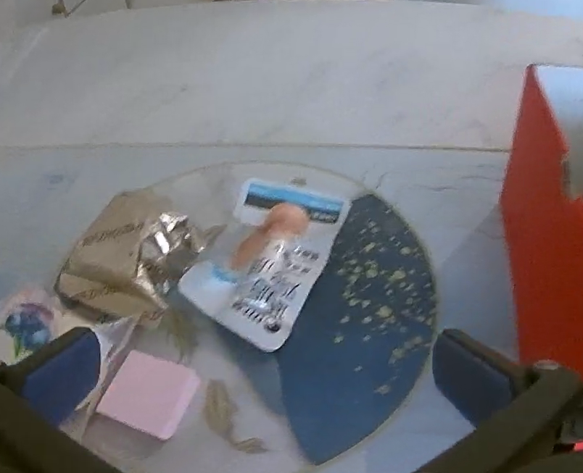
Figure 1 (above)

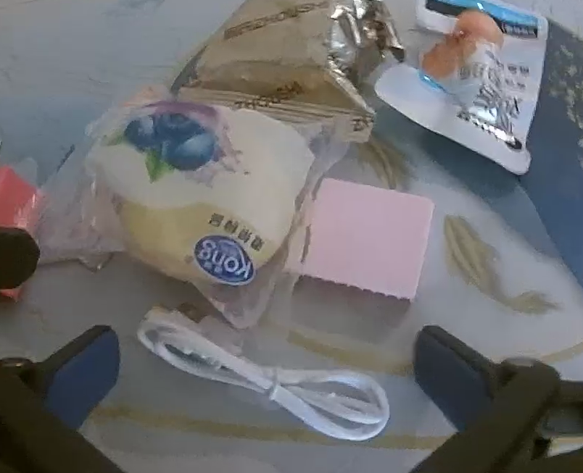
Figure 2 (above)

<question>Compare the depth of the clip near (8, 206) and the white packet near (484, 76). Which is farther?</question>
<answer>The white packet is the farther one.</answer>
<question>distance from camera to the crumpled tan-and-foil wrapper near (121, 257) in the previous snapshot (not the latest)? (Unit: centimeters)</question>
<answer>The depth is 29.7 cm.</answer>
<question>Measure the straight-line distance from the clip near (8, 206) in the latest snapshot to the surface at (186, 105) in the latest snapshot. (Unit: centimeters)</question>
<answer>About 8.2 cm apart.</answer>
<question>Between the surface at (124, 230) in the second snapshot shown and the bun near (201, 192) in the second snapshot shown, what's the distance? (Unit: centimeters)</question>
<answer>I get 2.8 cm.</answer>
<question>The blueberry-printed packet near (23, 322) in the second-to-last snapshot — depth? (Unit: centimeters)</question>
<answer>The depth is 26.1 cm.</answer>
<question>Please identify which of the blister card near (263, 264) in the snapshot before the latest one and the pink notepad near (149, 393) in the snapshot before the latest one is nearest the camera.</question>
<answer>The pink notepad is nearer the lens.</answer>
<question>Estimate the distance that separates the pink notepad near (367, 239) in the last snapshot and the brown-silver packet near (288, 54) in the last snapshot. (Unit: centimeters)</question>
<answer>Close to 7.9 cm.</answer>
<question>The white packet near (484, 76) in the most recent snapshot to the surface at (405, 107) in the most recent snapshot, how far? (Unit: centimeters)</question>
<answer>4.2 cm</answer>
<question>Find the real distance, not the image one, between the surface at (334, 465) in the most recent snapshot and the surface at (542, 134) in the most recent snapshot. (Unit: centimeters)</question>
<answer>The distance is about 16.5 cm.</answer>
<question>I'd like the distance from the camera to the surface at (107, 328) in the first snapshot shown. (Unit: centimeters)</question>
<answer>Looks like 27.7 cm.</answer>
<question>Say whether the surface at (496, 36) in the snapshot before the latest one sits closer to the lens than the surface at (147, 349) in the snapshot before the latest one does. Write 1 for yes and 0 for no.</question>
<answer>0</answer>
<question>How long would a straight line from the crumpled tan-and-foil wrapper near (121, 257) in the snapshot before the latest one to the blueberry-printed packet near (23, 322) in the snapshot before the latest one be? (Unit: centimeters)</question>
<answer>It comes to 6.8 cm.</answer>
